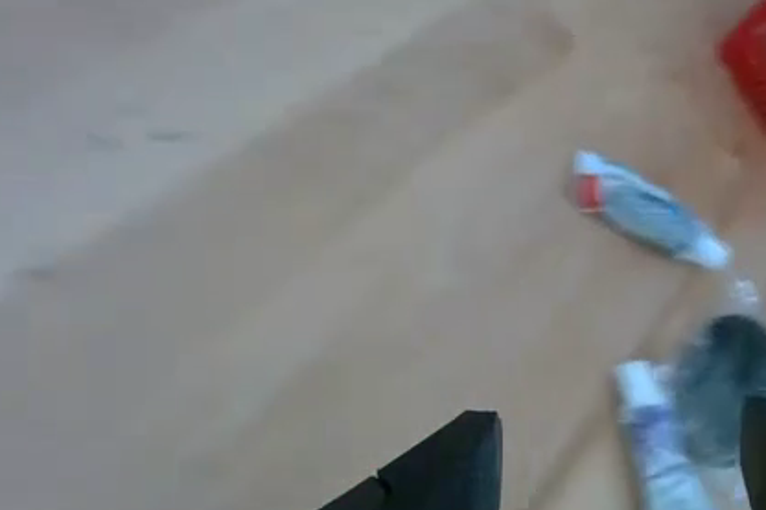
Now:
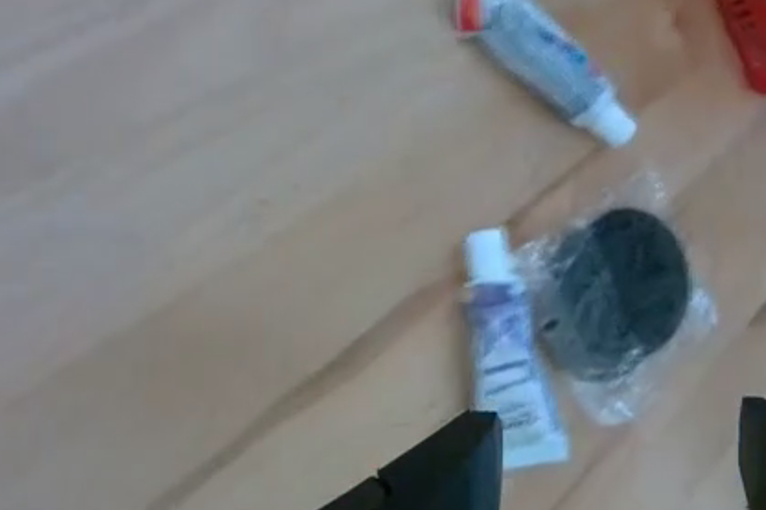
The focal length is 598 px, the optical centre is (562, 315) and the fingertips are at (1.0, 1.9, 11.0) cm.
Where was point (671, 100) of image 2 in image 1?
[743, 219]
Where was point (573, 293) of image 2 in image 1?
[700, 396]
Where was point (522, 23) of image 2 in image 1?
[634, 194]
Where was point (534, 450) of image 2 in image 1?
out of view
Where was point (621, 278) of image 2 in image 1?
[731, 374]
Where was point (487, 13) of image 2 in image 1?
[607, 193]
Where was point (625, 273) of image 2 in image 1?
[733, 369]
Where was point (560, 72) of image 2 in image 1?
[667, 225]
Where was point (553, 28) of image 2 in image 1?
[654, 191]
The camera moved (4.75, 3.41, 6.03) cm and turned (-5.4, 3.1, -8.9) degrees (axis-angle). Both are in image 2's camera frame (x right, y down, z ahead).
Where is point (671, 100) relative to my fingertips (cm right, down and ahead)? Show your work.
Match in image 1: (743, 219)
Lens distortion: small
Without the rotation = (743, 219) rotated by (5.4, -3.1, 8.9) degrees = (728, 189)
Parallax in y = 189 - 100 = 89 px
Pixels from centre = 189 - 315 = -126 px
Depth = (focal length · move down - pixels from centre · move ahead) / parallax = (598 · 3.41 - (-126) · 6.03) / 89 = (2039.18 - (-759.78)) / 89 = 2798.96 / 89 = 31.4 cm
Right of the camera = (x - centre x) · depth / focal length = (671 - 562) · 31.4 / 598 = 5.7 cm
Down from the camera = (y - centre y) · depth / focal length = (100 - 315) · 31.4 / 598 = -11.3 cm
From the fingertips = (right, down, depth) - fingertips = (5.7, -11.3, 31.4) - (1.0, 1.9, 11.0) = (4.7, -13.2, 20.4) cm
Between the fingers? no
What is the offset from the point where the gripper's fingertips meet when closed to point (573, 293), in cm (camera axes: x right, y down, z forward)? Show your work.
Match in image 1: (700, 396)
Lens distortion: small
Without the rotation = (700, 396) rotated by (5.4, -3.1, 8.9) degrees = (656, 356)
Parallax in x = 656 - 573 = 83 px
Pixels from centre = 656 - 562 = 94 px
Depth = (focal length · move right - pixels from centre · move ahead) / parallax = (598 · 4.75 - 94 · 6.03) / 83 = (2840.5 - 566.82) / 83 = 2273.68 / 83 = 27.4 cm
Right of the camera = (x - centre x) · depth / focal length = (573 - 562) · 27.4 / 598 = 0.5 cm
Down from the camera = (y - centre y) · depth / focal length = (293 - 315) · 27.4 / 598 = -1.0 cm
From the fingertips = (right, down, depth) - fingertips = (0.5, -1.0, 27.4) - (1.0, 1.9, 11.0) = (-0.5, -2.9, 16.4) cm
Between the fingers? no
